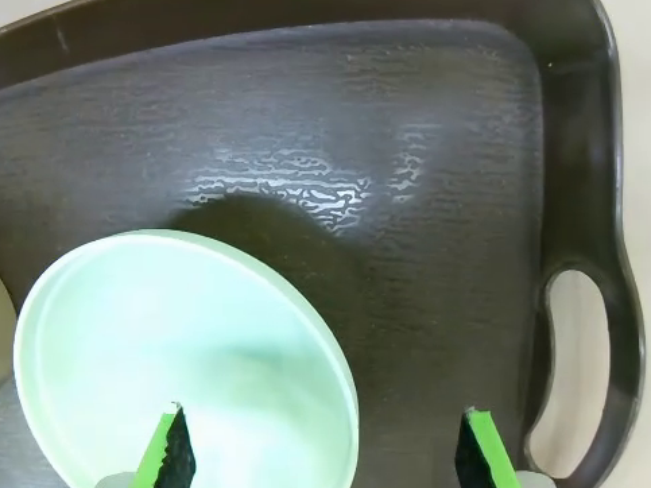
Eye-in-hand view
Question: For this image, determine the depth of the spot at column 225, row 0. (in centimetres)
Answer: 14.5

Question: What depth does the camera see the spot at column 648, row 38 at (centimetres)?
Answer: 14.1

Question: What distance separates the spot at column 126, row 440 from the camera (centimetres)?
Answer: 16.4

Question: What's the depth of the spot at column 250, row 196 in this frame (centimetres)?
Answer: 17.0

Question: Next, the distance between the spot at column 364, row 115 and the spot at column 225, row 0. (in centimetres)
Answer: 6.0

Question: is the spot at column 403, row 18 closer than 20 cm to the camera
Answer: Yes

